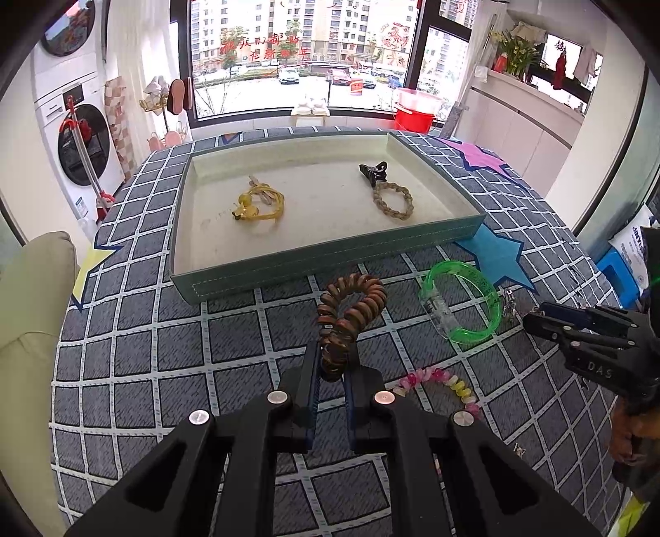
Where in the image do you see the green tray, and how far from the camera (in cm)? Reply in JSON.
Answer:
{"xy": [330, 264], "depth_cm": 19.5}

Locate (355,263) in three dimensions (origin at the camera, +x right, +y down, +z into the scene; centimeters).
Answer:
(1.9, -1.5, 20.7)

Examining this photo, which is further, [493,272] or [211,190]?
[211,190]

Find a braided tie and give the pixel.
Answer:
[392, 200]

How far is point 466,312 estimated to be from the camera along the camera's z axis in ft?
0.621

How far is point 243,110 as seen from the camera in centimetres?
155.6

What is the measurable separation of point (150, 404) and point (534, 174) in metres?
1.891

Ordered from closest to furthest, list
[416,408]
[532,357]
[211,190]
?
[416,408]
[532,357]
[211,190]

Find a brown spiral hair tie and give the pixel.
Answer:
[351,306]

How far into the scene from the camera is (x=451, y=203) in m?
0.266

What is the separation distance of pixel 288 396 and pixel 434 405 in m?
0.112

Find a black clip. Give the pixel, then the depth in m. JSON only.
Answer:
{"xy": [373, 169], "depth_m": 0.275}

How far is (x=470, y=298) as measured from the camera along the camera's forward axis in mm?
198

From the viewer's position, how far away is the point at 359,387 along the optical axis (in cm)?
8.5

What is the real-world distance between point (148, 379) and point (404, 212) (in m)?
0.270

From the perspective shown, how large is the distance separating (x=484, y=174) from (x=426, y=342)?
371 mm

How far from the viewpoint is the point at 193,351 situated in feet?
0.492

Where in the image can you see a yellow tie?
[258, 205]

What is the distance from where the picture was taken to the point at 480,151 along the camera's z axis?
0.455m

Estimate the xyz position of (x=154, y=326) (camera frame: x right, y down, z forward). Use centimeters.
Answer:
(-13.4, 3.3, 15.5)

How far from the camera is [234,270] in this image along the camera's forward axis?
0.524 ft

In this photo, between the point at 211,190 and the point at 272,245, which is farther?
the point at 211,190
